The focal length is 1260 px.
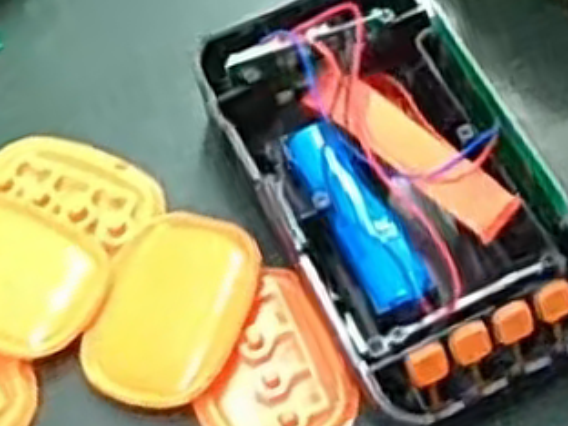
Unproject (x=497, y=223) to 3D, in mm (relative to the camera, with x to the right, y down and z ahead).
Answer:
(63, 3, 370)

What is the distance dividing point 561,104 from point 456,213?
0.085 m

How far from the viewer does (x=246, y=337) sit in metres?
0.385

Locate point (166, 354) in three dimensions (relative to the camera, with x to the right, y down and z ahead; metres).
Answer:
(-0.036, 0.043, 0.384)

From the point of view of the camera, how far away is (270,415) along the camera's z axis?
37.2cm

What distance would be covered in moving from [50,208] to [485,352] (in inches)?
5.88

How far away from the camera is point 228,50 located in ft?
1.330

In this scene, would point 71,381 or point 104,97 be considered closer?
point 71,381

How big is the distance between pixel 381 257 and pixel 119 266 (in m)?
0.083

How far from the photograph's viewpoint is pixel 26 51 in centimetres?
45.4

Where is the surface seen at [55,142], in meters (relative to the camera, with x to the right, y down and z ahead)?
(-0.075, -0.023, 0.423)

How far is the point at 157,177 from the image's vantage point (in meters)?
0.427

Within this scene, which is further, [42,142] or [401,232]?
[42,142]

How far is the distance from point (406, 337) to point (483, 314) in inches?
0.95

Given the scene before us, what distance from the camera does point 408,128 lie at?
0.385m

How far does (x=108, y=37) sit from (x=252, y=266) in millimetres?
115

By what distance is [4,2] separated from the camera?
462 millimetres

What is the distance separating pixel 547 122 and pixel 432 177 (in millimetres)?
72

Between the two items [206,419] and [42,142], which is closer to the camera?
[206,419]

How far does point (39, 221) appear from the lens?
408 mm

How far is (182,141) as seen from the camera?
1.432 feet
